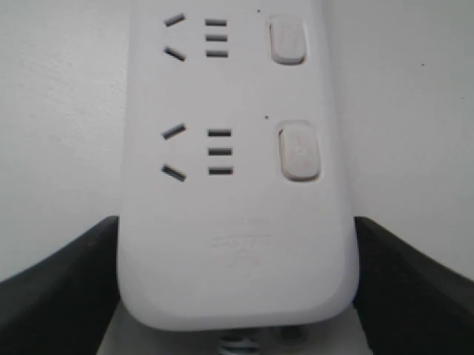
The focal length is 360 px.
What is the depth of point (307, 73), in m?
0.12
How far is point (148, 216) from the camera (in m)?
0.10
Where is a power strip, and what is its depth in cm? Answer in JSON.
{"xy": [238, 237], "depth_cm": 10.1}
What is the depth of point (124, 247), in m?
0.10
